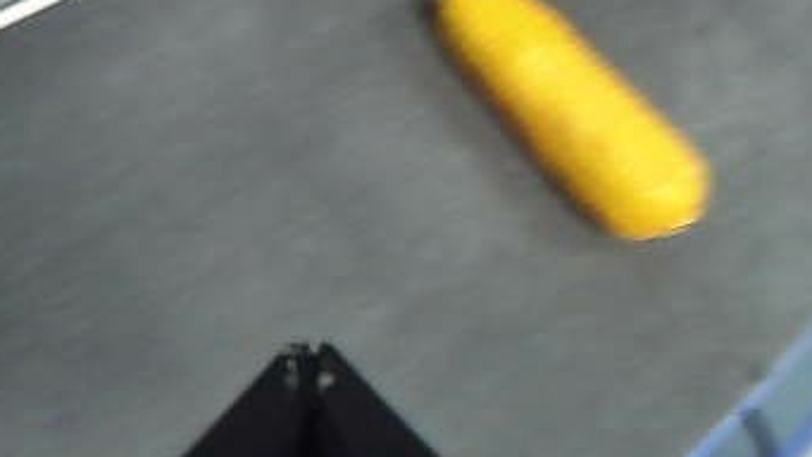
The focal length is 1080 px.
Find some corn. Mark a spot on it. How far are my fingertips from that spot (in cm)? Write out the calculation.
Where the fingertips would meet: pixel (317, 422), depth: about 12.3 cm
Corn: pixel (594, 132), depth: about 42.9 cm
Forward = object depth - fingertip depth = 42.9 - 12.3 = 30.6 cm
Right of the fingertips: about 11.2 cm
Down from the fingertips: about -4.2 cm
Total distance = sqrt(forward^2 + right^2 + down^2) = sqrt(30.6^2 + 11.2^2 + (-4.2)^2) = 32.9 cm
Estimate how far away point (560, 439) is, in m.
0.406
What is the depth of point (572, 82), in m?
0.434
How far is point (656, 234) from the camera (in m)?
0.433
